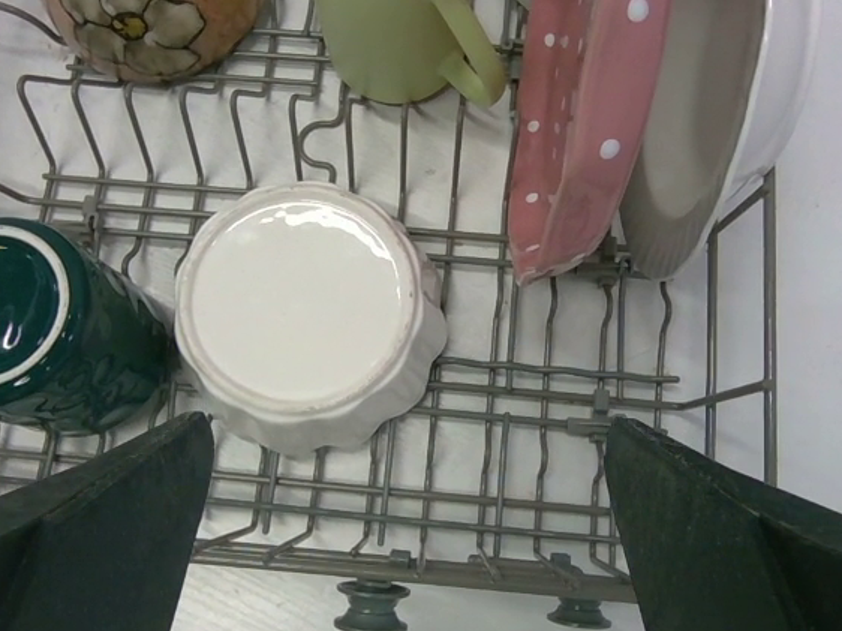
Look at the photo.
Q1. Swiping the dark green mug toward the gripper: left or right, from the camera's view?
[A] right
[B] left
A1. A

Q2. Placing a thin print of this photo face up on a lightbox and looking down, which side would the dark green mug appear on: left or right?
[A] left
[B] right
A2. A

